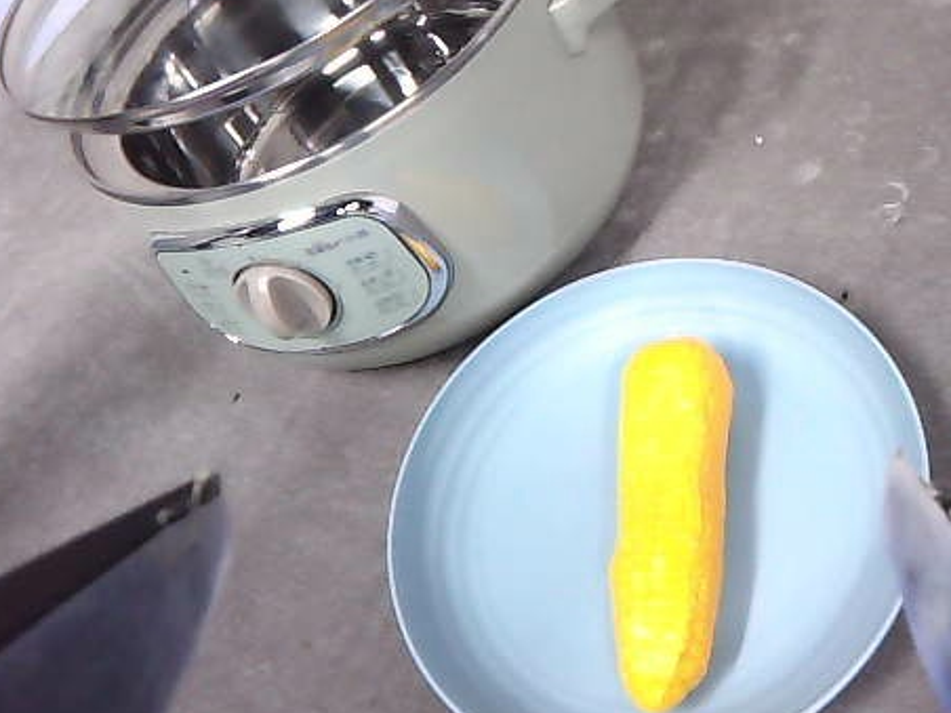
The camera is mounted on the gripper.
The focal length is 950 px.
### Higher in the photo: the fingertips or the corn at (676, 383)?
In the photo, the corn at (676, 383) appears higher than the fingertips.

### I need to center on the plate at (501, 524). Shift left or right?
Left, judging by the image.

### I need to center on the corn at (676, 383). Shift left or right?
Right, judging by the image.

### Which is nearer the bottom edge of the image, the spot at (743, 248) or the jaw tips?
The jaw tips are nearer the bottom of the image than the spot at (743, 248).

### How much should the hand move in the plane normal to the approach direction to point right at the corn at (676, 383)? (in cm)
It's 4.1 centimetres to the right and 7.3 centimetres down.

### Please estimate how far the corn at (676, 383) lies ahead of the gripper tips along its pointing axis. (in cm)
About 19.2 centimetres, forward only.

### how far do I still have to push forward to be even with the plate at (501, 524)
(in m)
Roughly 0.204 metres.

